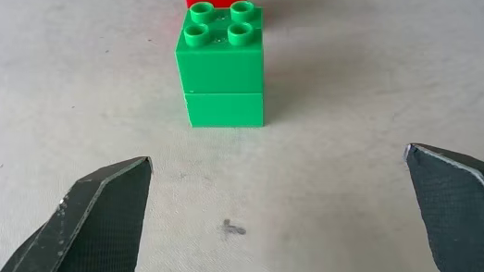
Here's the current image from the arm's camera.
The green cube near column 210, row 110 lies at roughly 15 centimetres from the camera.
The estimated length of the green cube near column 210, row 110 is 3 centimetres.
